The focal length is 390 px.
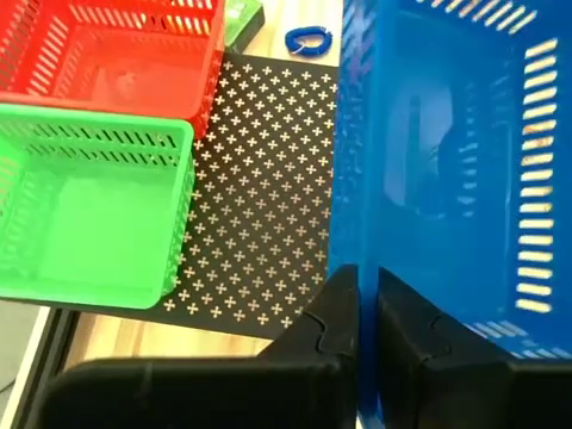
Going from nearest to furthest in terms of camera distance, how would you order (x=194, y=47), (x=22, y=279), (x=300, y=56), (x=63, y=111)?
(x=63, y=111) → (x=22, y=279) → (x=194, y=47) → (x=300, y=56)

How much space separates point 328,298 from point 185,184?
0.183 meters

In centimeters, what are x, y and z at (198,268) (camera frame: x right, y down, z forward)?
(-6.0, 3.8, 27.5)

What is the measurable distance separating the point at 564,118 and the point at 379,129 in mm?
132

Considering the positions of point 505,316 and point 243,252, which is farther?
point 243,252

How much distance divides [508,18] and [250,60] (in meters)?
0.196

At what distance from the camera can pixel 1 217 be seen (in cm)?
28.8

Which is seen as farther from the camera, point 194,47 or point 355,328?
point 194,47

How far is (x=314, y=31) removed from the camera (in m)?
0.480

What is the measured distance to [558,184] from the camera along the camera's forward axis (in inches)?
6.54

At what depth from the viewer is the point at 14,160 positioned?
29.4cm

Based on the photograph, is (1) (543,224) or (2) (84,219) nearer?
(1) (543,224)

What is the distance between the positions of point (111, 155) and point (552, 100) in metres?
0.277

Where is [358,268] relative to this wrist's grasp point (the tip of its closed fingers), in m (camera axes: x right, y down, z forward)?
(-0.004, -0.007, -0.014)

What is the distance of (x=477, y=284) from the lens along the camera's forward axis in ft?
0.581

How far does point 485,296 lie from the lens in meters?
0.177

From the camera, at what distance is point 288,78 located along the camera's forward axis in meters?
0.313

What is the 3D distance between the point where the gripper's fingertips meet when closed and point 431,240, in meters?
0.081

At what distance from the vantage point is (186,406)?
1.43 inches

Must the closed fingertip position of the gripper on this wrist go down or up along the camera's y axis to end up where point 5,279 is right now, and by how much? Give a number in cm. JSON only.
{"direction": "down", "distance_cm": 2.2}

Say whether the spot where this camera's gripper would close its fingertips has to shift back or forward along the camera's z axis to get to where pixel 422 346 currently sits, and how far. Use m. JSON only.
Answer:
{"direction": "back", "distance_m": 0.048}

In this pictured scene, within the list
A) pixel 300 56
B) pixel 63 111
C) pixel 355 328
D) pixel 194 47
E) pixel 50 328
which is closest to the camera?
pixel 355 328

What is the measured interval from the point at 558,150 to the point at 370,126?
129mm

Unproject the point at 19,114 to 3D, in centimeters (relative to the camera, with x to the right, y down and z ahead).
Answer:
(-16.3, -6.1, 25.5)

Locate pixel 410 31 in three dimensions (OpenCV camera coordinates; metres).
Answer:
(0.059, -0.087, 0.178)

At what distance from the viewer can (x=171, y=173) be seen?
29.4cm

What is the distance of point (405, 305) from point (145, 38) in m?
0.329
